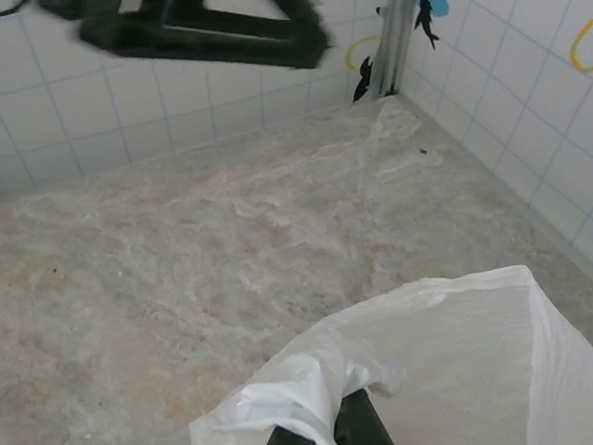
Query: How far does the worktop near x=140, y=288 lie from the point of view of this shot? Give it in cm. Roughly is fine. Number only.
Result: 56
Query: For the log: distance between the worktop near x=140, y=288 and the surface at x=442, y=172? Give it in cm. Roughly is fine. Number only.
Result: 44
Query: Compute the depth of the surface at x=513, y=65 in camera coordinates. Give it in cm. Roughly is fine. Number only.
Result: 63
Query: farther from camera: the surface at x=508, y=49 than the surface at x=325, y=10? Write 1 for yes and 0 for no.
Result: 0
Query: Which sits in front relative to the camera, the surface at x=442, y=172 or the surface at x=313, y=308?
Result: surface at x=313, y=308
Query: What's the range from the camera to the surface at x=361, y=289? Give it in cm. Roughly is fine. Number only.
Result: 56
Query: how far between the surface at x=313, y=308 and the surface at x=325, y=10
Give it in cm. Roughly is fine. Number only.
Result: 46
